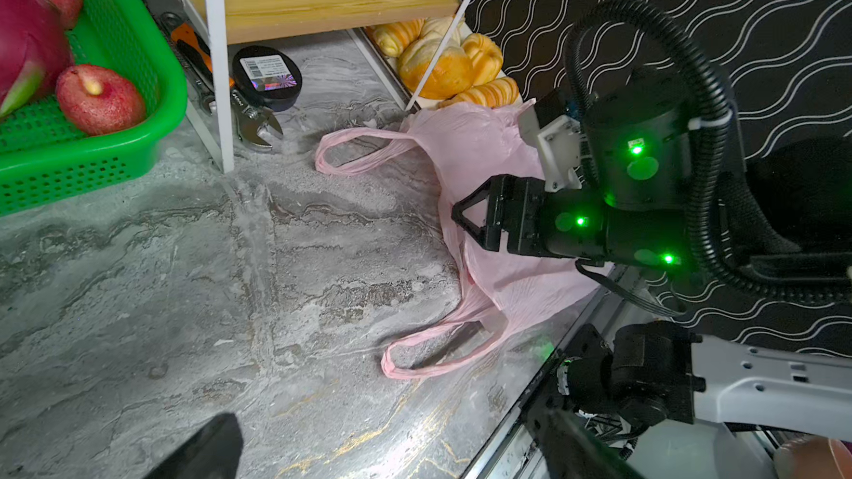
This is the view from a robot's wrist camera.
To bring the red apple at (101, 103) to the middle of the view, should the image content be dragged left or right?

right

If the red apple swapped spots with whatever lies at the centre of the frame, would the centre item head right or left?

left

